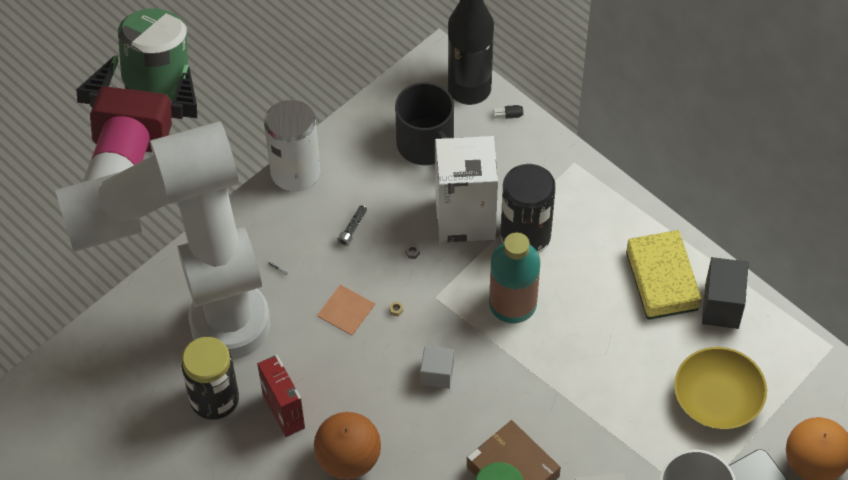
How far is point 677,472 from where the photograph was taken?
2211mm

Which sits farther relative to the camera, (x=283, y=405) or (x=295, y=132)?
(x=295, y=132)

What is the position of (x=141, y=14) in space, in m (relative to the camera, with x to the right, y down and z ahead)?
(-0.358, -0.286, 2.408)

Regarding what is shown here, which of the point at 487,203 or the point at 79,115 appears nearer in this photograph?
the point at 487,203

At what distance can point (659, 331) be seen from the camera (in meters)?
2.389

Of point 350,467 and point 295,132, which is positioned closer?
point 350,467

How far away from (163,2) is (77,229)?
4.618 ft

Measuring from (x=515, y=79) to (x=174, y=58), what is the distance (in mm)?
1146

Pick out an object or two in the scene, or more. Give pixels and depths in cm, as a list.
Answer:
- can [292,145]: 241.1 cm
- sponge [663,274]: 239.7 cm

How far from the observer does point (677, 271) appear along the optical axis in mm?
2399

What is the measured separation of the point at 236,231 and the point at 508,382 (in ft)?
1.281

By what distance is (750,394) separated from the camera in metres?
2.330

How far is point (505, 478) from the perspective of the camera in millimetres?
2130

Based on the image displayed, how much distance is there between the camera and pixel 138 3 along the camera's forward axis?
3.529 meters

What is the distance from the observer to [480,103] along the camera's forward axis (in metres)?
2.579

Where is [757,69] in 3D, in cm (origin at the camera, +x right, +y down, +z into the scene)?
(48.8, -25.0, 278.2)

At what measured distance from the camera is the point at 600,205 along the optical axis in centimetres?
249.0

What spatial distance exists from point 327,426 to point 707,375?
18.85 inches
